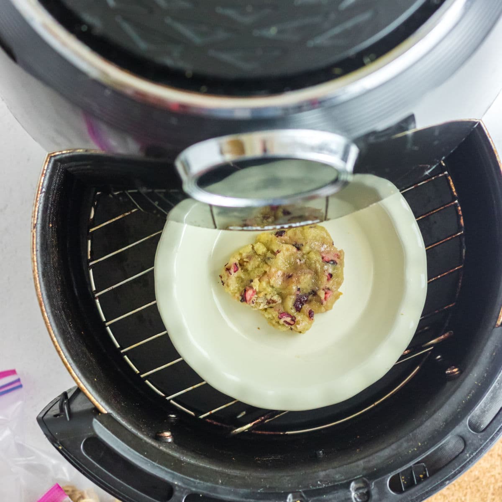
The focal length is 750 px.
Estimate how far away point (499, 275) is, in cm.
37.4
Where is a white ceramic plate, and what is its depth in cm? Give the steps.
Location: (331, 334)
Endpoints: (166, 329), (423, 294)
Size in the image = √((423 - 166)² + (329 - 294)²) = 259 px
Real size ≈ 13.7 cm
Distance = focal length × real size / size in the image = 750 × 13.7 / 259 = 39.7 cm
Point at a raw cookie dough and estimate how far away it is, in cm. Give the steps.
Location: (288, 276)
Endpoints: (221, 283), (343, 269)
Size in the image = √((343 - 221)² + (283 - 269)²) = 123 px
Real size ≈ 6.4 cm
Distance = focal length × real size / size in the image = 750 × 6.4 / 123 = 39.0 cm
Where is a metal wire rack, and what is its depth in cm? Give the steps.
Location: (150, 341)
Endpoints: (96, 306), (457, 293)
Size in the image = √((457 - 96)² + (306 - 293)²) = 361 px
Real size ≈ 20.2 cm
Distance = focal length × real size / size in the image = 750 × 20.2 / 361 = 42.0 cm
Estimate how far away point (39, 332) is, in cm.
45.6
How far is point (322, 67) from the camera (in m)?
0.25
